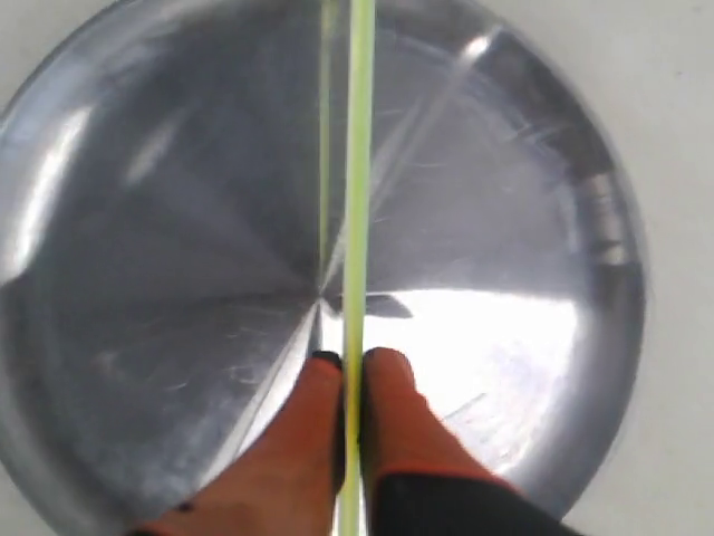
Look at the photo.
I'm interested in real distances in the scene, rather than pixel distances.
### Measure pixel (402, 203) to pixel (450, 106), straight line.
4.3 centimetres

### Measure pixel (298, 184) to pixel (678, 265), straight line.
16.4 centimetres

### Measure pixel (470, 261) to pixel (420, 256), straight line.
2.1 centimetres

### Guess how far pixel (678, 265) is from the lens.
23.6 centimetres

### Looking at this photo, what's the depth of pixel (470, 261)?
22.4 centimetres

